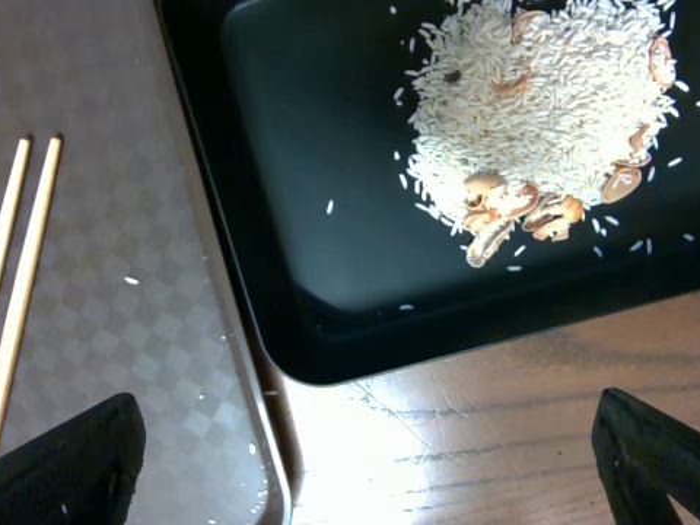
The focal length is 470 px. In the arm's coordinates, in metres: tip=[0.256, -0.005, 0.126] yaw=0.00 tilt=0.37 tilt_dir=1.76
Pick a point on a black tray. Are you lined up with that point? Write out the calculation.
Black tray: pixel (290, 64)
Spot straight below the gripper: (380, 314)
Gap right in the picture ≈ -0.043 m
Gap up in the picture ≈ 0.119 m
Picture right, in the arm's axes = (cos(yaw), sin(yaw)) = (cos(0.00), sin(0.00)) = (1.000, 0.000)
Picture up, in the arm's axes = (-sin(yaw), cos(yaw)) = (0.000, 1.000)
Move = gap right × picture right + gap up × picture up = -0.043 × (1.000, 0.000) + 0.119 × (0.000, 1.000) = (-0.043, 0.119) m
New position = tip + move = (0.256, -0.005) + (-0.043, 0.119) = (0.213, 0.114) m
Length of the move = √((-0.043)² + 0.119²) = 0.127 m
Lined up (within 0.02 m)? 0.127 ≥ 0.02, so no
